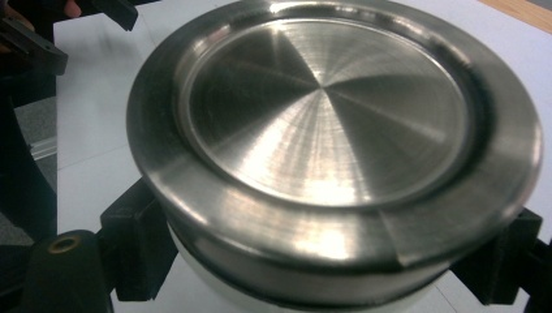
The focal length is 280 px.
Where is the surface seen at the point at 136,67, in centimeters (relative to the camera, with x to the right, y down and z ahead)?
(-15.0, -9.6, 30.3)

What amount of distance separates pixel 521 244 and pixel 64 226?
24.1 centimetres

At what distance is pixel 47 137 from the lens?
1.19 meters

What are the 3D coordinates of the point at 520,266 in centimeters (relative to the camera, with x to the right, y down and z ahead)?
(5.7, 2.6, 6.5)

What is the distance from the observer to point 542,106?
0.25 meters

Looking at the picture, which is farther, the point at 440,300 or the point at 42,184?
the point at 42,184

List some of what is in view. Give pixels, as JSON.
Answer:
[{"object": "tin", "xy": [326, 118]}]

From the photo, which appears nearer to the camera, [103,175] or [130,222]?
[130,222]

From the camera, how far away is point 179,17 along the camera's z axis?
14.45 inches

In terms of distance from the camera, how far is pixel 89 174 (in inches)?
8.65

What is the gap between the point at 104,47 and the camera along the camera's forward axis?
32.9 centimetres

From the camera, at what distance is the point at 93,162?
0.744 feet

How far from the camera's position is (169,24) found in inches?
14.05

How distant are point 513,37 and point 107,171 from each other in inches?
17.28

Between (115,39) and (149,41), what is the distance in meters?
0.04

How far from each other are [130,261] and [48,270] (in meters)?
0.02

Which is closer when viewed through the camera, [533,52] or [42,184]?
[533,52]

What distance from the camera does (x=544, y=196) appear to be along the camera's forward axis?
0.20 meters
